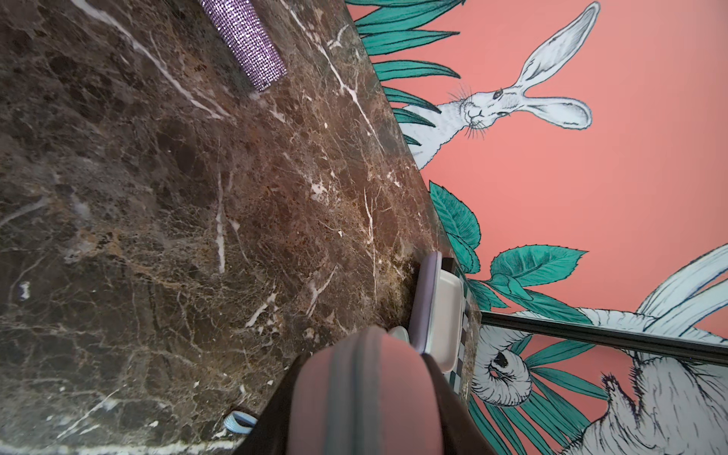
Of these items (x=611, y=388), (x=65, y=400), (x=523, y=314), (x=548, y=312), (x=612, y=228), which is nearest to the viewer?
(x=65, y=400)

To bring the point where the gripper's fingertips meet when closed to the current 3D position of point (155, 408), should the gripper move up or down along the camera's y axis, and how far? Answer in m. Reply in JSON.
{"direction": "down", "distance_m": 0.079}

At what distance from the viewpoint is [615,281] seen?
1.951ft

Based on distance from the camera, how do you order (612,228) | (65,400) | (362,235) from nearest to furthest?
(65,400), (362,235), (612,228)

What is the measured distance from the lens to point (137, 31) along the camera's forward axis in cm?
19.4

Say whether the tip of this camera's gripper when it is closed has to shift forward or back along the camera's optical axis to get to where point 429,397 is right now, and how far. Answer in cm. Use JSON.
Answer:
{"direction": "back", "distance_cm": 1.9}

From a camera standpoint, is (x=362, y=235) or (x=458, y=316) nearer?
(x=362, y=235)

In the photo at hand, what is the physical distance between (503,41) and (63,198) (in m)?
0.52

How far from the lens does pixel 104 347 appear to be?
0.17 meters

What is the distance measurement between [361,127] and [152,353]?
0.35 metres

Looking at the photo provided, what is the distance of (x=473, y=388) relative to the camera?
781 mm

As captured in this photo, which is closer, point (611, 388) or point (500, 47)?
point (500, 47)

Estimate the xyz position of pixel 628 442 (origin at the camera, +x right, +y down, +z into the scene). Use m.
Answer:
(0.603, 0.461, 0.567)

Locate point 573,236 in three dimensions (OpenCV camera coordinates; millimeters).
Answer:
(476, 33, 561)

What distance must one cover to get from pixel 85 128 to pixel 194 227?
0.09 metres

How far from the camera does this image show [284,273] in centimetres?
27.8

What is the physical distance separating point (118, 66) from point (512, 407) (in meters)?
0.99

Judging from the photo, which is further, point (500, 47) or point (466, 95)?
point (466, 95)

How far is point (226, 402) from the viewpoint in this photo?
8.87 inches

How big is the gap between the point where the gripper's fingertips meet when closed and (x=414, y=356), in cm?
2.3

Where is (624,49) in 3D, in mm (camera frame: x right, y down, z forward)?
(357, -214, 340)

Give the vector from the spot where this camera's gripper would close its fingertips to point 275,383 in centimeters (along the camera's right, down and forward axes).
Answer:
(-2.5, -0.4, -1.8)

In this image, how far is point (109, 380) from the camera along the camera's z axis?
17.0cm

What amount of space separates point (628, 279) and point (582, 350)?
0.26 meters

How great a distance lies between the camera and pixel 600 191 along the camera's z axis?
1.564ft

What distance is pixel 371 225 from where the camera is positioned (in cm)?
40.4

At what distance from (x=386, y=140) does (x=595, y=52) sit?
0.31 metres
